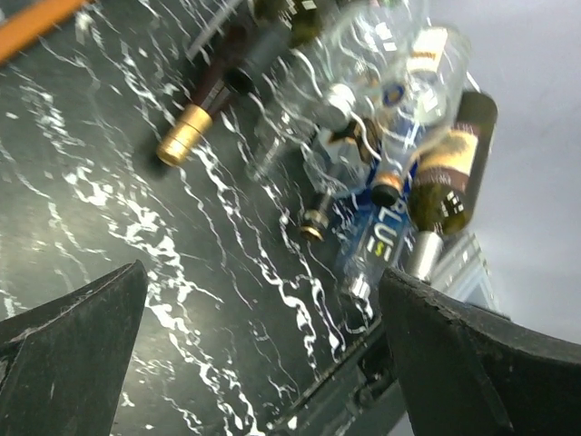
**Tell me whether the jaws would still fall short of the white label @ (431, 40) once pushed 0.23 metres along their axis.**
Yes

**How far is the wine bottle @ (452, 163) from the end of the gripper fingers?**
0.377 metres

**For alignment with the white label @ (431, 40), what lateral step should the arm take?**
Right: 0.195 metres

